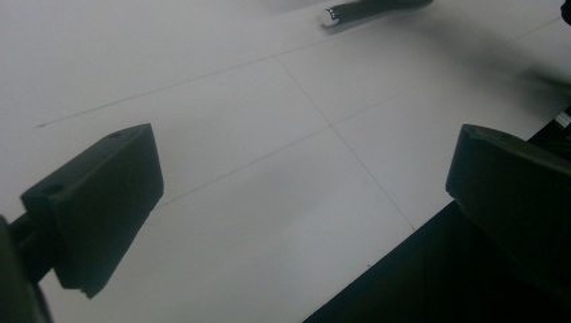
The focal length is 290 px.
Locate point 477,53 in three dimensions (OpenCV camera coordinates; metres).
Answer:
(0.240, -0.136, 0.363)

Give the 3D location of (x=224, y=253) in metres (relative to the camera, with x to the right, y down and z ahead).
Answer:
(-0.039, 0.059, 0.186)

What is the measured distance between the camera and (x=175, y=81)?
24.5 centimetres

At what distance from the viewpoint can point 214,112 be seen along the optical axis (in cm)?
23.8

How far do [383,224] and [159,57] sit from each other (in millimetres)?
233

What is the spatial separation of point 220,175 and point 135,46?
14.7 cm

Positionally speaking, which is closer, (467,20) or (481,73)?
(481,73)

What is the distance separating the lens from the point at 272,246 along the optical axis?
194 millimetres

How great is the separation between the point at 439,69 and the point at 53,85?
370 mm

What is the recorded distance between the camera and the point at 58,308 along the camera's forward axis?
6.05 inches

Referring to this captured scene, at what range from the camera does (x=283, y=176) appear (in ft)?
0.728

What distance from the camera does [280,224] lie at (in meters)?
0.203

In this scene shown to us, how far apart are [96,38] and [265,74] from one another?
14.9cm

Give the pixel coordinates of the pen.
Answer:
(337, 12)

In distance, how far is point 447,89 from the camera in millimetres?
315

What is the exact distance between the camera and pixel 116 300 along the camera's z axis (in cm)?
16.1

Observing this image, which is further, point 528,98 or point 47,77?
point 528,98

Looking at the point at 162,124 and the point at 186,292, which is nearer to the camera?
the point at 186,292
